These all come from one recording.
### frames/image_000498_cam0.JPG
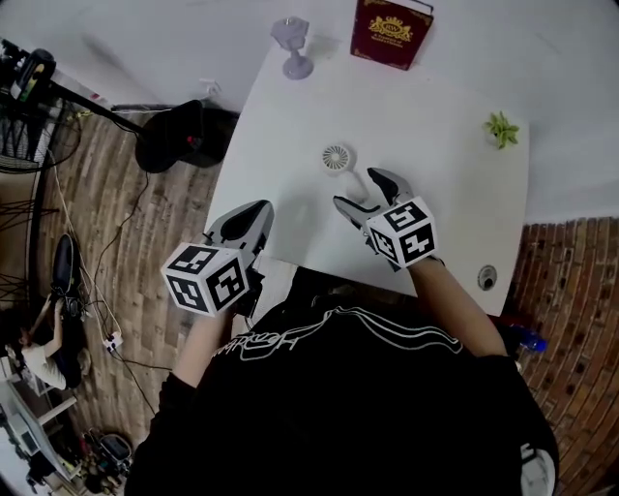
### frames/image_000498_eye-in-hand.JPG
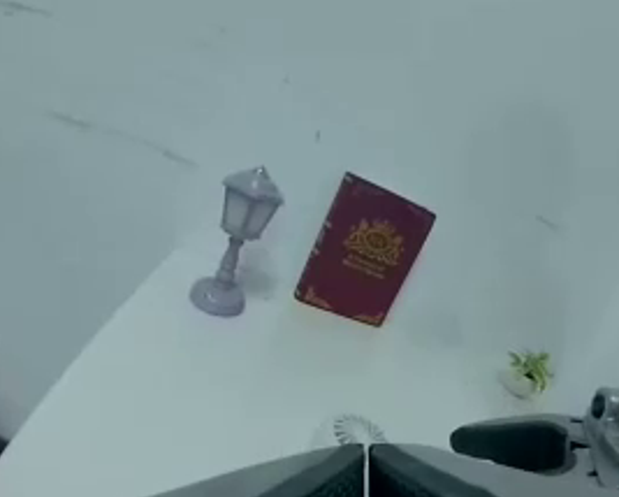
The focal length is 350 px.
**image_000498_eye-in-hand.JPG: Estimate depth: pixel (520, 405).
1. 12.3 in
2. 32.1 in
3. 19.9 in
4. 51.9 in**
3. 19.9 in

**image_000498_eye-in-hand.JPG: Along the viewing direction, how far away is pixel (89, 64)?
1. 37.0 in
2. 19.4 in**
2. 19.4 in

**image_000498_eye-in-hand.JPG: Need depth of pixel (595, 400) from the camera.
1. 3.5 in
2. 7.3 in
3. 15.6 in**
2. 7.3 in

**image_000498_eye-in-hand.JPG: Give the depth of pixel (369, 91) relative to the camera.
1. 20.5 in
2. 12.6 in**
1. 20.5 in

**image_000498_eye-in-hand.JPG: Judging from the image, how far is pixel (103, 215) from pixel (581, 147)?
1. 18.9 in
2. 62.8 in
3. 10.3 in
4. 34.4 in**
4. 34.4 in

